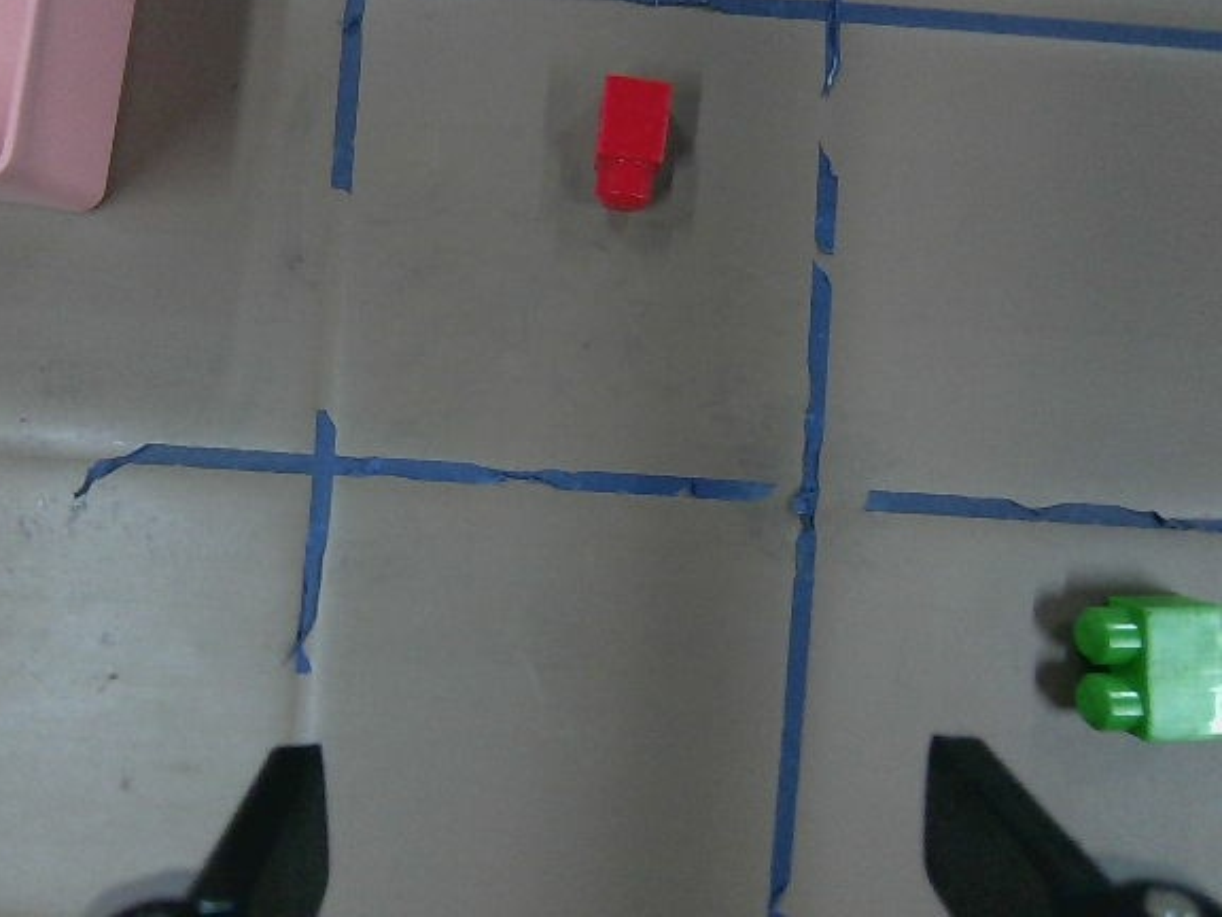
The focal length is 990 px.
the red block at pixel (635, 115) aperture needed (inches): 1.2
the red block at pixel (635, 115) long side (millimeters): 58
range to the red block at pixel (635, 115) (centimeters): 45.2
